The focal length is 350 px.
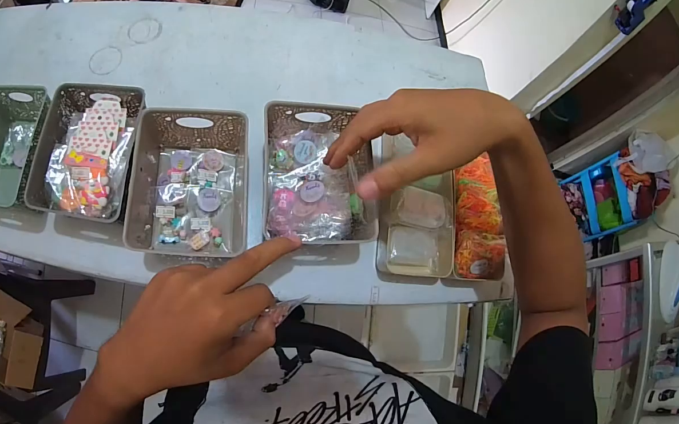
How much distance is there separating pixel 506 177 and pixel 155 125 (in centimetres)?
33.6

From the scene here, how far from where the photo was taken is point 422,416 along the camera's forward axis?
24.6 cm

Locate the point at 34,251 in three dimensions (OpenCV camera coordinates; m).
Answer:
(-0.333, 0.057, 0.283)

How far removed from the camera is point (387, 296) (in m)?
0.40

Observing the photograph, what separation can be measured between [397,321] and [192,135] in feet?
3.10

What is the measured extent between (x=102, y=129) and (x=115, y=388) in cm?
24.5

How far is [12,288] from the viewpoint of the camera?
689mm

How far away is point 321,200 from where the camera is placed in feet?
1.14

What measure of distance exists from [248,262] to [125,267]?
17.0cm

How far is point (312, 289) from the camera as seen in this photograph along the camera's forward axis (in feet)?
1.22

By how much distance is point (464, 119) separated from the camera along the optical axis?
0.816ft

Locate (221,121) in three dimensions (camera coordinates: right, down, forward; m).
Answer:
(-0.114, -0.089, 0.323)

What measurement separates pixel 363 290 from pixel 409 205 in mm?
107

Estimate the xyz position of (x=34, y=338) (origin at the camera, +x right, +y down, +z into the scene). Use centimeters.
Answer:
(-75.1, 36.8, 61.2)

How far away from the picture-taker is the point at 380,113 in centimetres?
27.4

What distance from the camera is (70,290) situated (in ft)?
2.88

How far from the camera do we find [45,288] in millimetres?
795
